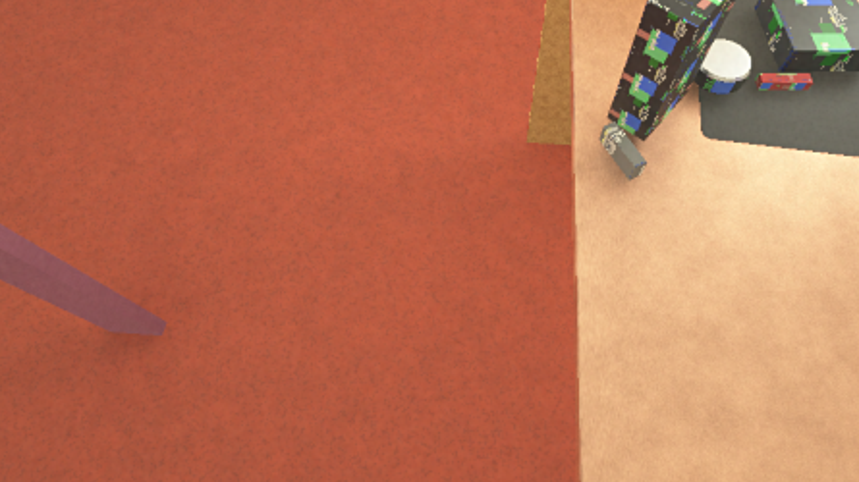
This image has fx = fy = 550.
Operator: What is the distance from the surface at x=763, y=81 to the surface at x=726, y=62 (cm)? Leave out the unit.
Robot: 6.4
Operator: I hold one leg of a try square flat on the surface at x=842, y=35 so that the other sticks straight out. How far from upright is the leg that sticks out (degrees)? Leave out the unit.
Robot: 0
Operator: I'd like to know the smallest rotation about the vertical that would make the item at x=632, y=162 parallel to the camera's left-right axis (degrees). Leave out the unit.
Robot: 66
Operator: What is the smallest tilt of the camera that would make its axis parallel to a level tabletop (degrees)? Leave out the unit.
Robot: 65
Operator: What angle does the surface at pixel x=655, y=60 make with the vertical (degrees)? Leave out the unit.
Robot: 0
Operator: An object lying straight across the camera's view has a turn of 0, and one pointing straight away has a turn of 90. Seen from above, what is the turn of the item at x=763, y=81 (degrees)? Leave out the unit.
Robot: 2
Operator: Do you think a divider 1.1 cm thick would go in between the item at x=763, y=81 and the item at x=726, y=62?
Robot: yes
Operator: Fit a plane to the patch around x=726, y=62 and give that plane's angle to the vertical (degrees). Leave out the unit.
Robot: 90
